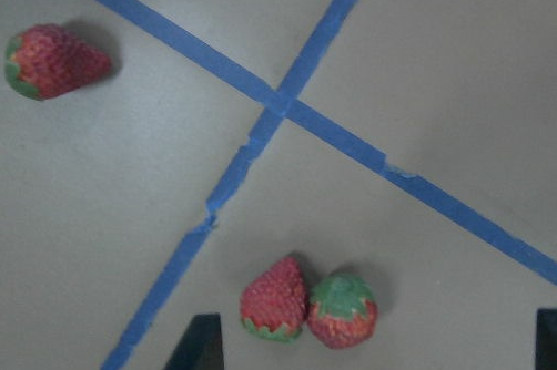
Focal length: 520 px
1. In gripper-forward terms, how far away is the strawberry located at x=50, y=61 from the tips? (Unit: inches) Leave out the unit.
2.0
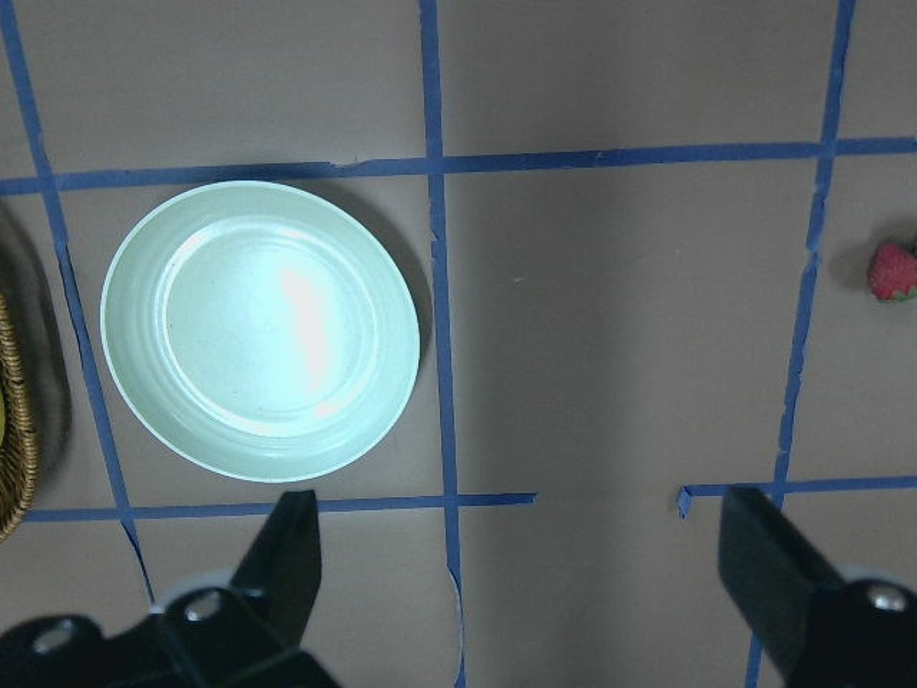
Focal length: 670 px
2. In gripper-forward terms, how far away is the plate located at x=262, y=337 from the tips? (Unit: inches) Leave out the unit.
10.9
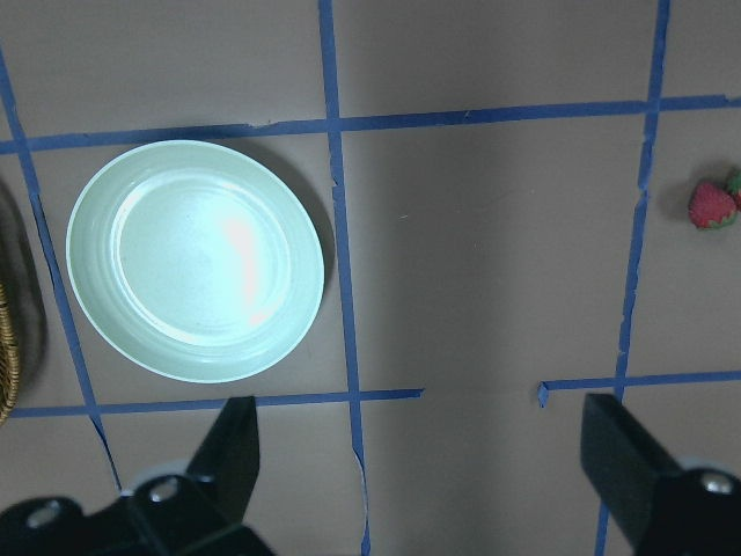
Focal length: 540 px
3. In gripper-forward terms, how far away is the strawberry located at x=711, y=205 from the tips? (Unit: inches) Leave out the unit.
10.4
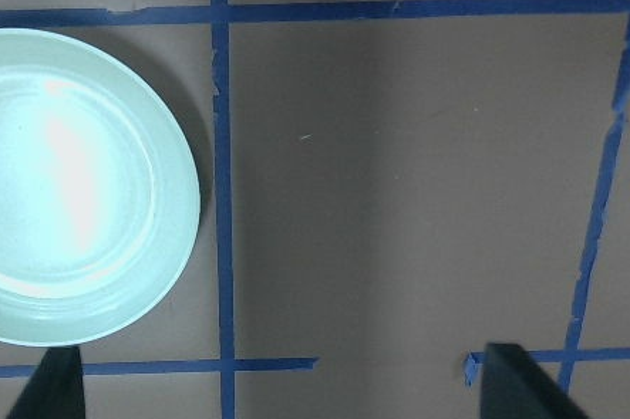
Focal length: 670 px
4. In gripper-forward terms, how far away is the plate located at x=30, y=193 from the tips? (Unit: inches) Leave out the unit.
9.7
